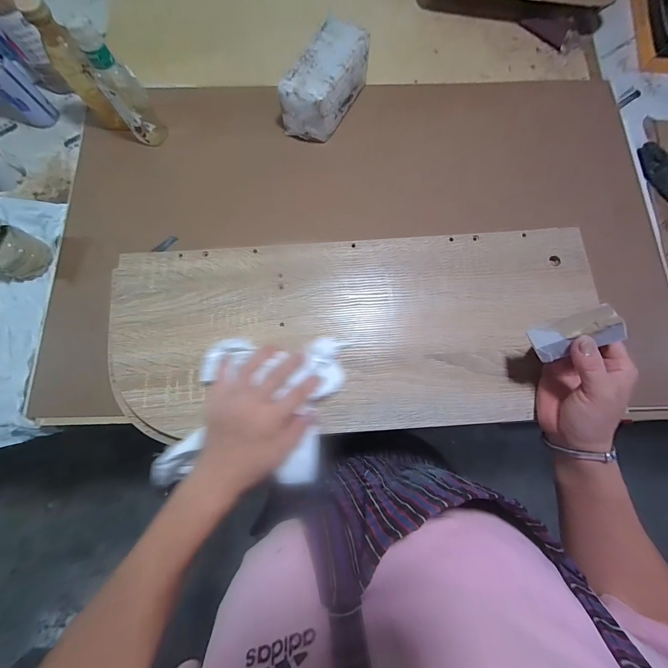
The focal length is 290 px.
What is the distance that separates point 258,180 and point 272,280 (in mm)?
479

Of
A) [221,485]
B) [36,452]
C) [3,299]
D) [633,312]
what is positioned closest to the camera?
[221,485]

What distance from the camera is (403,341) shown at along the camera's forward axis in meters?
0.35

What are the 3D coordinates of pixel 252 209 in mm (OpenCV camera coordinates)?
(-205, -313, 725)

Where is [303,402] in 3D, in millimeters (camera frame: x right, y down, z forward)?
(-33, 73, 306)

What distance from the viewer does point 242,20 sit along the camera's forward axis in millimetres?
770

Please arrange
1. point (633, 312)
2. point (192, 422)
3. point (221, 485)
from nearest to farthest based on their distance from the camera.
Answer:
point (221, 485)
point (192, 422)
point (633, 312)

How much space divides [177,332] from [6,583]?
6.129ft

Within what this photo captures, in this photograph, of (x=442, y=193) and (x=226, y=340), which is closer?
(x=226, y=340)

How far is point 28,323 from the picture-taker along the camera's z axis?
1.859ft

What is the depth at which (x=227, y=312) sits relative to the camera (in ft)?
1.16

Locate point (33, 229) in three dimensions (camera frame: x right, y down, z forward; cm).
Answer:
(-63.8, -22.2, 61.0)

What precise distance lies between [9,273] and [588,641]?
0.94 metres

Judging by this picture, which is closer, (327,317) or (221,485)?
(221,485)

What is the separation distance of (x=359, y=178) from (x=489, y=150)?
0.29 m

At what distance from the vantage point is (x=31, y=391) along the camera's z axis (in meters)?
0.53

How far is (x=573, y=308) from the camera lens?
1.177ft

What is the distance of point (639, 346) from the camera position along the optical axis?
0.66 meters

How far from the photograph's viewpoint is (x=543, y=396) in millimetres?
318

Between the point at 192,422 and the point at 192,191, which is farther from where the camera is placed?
the point at 192,191

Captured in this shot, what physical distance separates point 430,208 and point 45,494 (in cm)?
195.8

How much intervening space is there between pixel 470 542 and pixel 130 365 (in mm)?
384

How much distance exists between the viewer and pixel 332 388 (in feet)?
1.08
